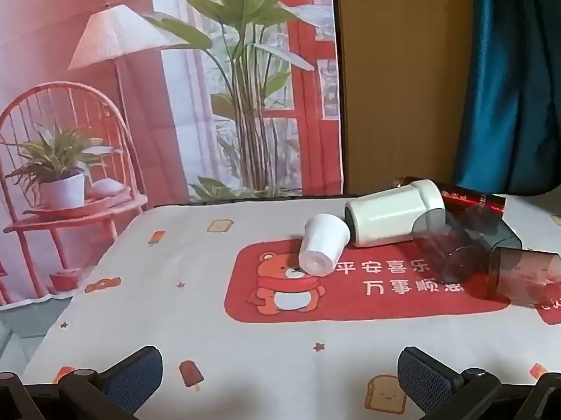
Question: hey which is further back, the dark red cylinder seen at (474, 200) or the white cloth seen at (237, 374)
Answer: the dark red cylinder

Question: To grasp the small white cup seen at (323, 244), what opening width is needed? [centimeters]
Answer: 5.5 cm

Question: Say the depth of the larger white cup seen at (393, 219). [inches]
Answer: 19.1 in

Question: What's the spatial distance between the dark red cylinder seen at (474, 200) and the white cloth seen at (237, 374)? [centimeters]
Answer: 43.6 cm

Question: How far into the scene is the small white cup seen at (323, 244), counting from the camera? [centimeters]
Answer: 45.4 cm

